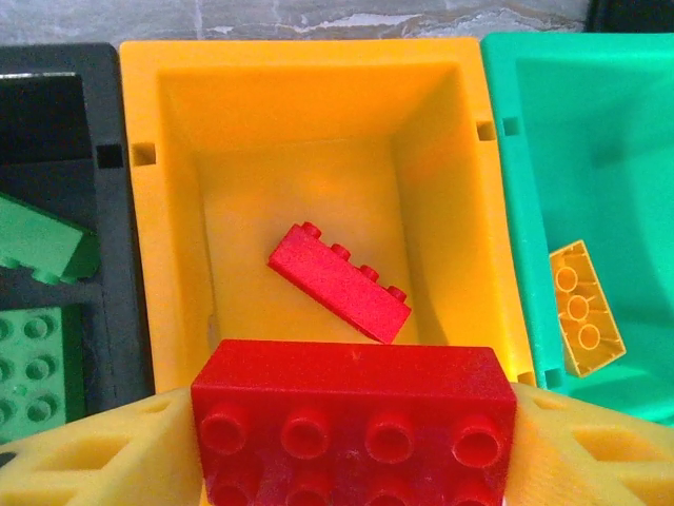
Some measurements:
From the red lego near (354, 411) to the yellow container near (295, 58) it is 11cm.
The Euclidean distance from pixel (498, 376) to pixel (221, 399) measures 5cm.
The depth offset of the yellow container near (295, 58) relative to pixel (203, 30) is -7cm.
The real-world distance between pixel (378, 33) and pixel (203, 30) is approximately 9cm.
